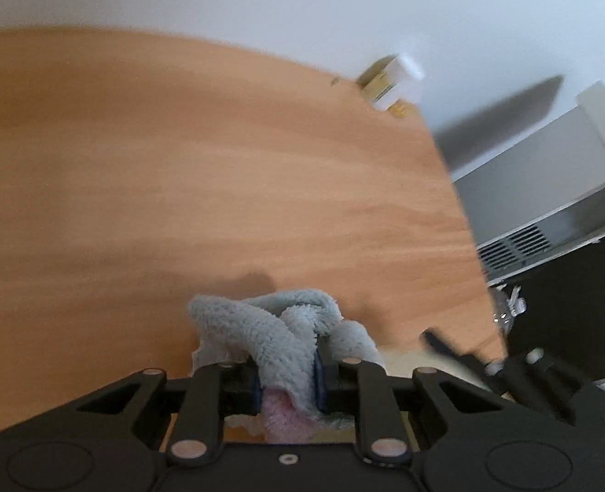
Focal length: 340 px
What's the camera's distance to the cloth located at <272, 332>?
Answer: 0.110 m
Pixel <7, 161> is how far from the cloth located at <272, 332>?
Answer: 0.190 m
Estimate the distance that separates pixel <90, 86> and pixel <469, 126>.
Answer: 0.563 m
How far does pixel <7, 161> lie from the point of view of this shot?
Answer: 0.145 m
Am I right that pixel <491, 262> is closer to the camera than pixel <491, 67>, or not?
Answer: no
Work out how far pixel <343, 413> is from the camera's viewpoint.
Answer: 0.102 m
